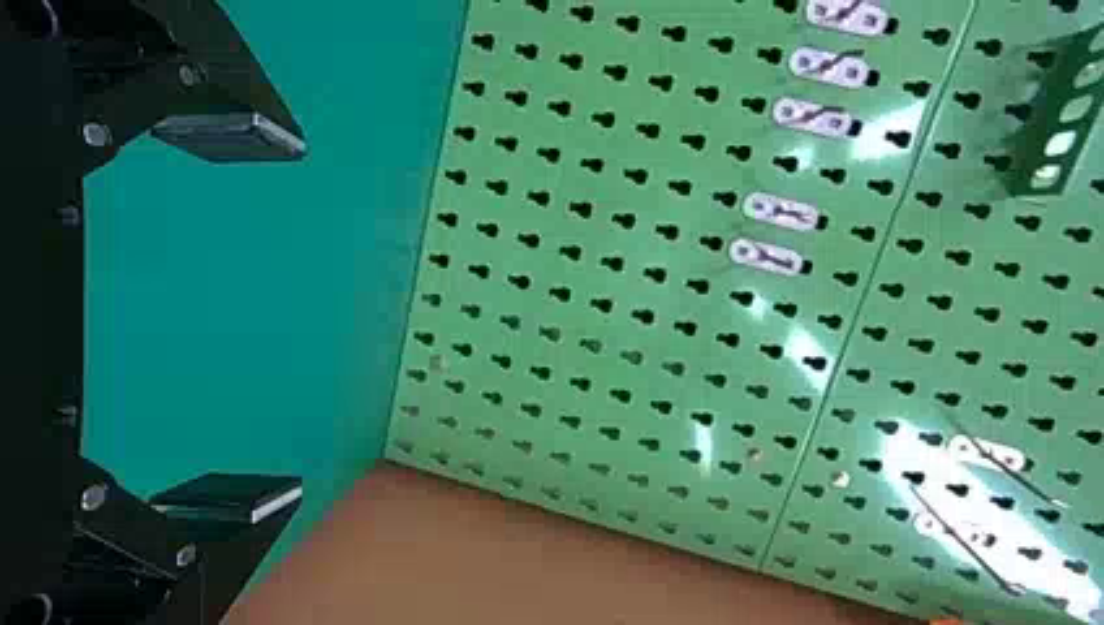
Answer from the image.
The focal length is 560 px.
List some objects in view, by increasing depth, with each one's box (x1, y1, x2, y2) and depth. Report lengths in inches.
green metal pegboard: [766, 3, 1104, 622], 23.5 in
green metal rack: [388, 0, 1104, 622], 24.4 in
green metal pegboard: [391, 0, 953, 565], 24.9 in

